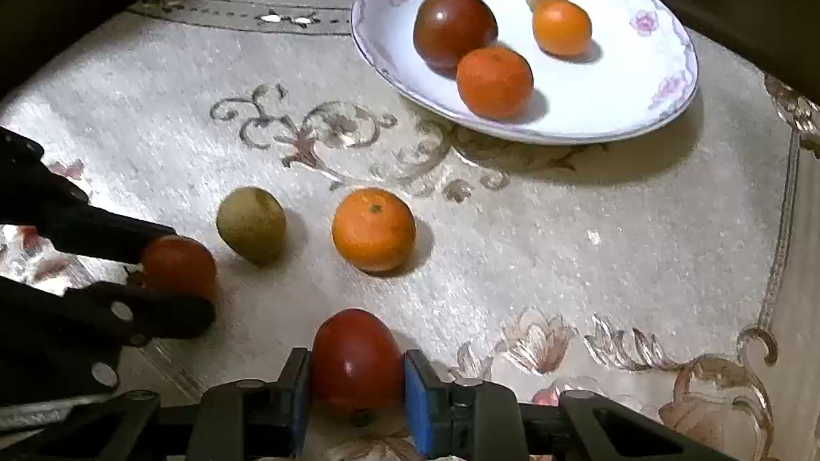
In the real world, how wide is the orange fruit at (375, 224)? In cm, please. 3.1 cm.
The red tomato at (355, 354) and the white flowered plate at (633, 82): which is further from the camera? The white flowered plate.
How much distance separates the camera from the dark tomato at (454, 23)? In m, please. 0.218 m.
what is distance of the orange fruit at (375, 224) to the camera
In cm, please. 18.0 cm.
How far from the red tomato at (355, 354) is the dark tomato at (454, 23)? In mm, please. 162 mm.
